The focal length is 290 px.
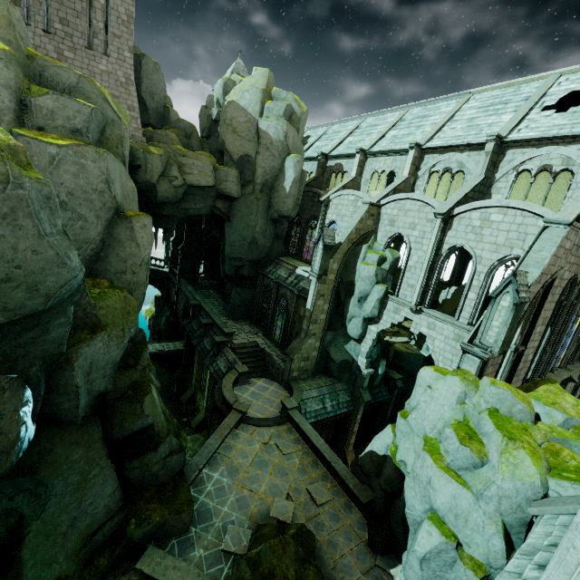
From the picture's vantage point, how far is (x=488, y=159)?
18641 millimetres

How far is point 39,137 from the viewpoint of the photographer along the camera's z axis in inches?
430

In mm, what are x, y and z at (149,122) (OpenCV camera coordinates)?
(-14922, -17819, 30906)

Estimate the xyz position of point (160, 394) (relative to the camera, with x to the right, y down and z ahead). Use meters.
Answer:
(-15.75, 12.77, 35.38)

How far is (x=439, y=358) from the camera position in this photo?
18453 mm

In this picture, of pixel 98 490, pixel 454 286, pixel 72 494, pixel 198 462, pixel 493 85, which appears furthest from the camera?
pixel 454 286

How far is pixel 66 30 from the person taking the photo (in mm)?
18969

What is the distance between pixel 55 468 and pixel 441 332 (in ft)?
64.5

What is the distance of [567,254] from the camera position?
13.5 m

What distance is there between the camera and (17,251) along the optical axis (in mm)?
6129

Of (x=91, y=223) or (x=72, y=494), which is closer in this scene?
(x=72, y=494)

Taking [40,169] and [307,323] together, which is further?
[307,323]

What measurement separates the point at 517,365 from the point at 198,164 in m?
25.8

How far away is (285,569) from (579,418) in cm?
1274

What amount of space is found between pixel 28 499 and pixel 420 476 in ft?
45.2

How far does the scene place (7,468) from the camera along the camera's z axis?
7609 mm

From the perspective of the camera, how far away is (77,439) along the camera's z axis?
10.1m

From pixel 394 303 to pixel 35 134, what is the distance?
21.2 metres

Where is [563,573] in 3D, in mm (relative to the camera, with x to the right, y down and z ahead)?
(3211, 3328, 3408)

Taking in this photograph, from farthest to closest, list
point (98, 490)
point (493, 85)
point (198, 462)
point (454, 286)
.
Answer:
point (454, 286)
point (493, 85)
point (198, 462)
point (98, 490)

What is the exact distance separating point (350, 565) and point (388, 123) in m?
34.5

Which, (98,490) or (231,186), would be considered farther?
(231,186)

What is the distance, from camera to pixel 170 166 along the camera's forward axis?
2275cm
